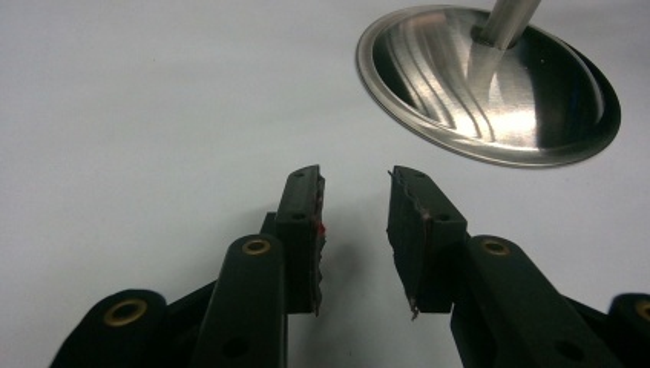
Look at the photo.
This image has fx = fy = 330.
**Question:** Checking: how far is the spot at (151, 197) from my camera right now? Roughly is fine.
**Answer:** 5 inches.

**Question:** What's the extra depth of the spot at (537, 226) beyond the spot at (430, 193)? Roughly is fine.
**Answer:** 2 inches.

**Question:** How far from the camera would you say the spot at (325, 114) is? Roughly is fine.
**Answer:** 6 inches.

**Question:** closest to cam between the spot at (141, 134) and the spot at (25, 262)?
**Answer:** The spot at (25, 262).

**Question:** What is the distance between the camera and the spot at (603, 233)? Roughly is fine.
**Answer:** 5 inches.

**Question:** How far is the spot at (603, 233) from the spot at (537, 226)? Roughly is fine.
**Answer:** 1 inch.

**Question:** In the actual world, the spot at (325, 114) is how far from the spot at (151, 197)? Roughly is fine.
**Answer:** 3 inches.

